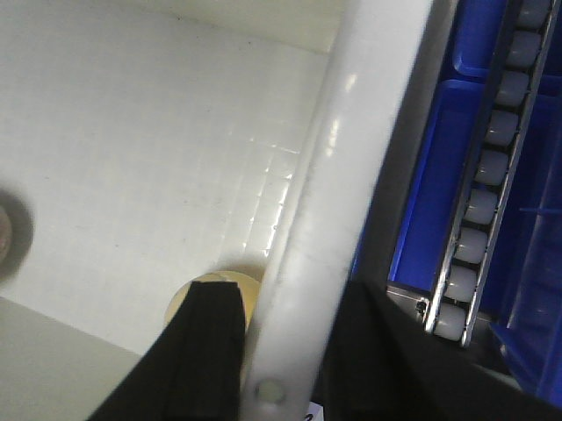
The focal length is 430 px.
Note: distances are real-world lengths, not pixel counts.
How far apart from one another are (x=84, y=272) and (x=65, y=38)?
0.642 feet

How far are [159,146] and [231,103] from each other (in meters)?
0.068

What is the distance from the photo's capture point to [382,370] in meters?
0.084

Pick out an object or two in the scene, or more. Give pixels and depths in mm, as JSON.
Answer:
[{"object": "roller rail", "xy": [487, 184], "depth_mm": 374}]

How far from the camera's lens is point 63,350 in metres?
0.324

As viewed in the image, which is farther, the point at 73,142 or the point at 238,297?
the point at 73,142

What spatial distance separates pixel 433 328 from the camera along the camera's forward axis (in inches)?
14.81

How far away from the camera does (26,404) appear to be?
9.90 inches

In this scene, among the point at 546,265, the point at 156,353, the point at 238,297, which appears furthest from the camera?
the point at 546,265

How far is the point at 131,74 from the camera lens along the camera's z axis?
1.153 ft

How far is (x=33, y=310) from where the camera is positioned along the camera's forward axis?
368 millimetres

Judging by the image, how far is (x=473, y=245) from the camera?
1.220ft

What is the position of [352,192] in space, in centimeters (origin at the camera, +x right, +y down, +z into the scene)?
(1.5, -0.1, 9.1)

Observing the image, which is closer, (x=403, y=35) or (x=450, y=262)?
(x=403, y=35)

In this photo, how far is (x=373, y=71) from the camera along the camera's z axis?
9.0 cm

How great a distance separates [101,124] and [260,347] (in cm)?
31.8

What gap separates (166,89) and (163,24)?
0.052 meters

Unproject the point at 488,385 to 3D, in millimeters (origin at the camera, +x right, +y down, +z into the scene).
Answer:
(33, 30, 70)
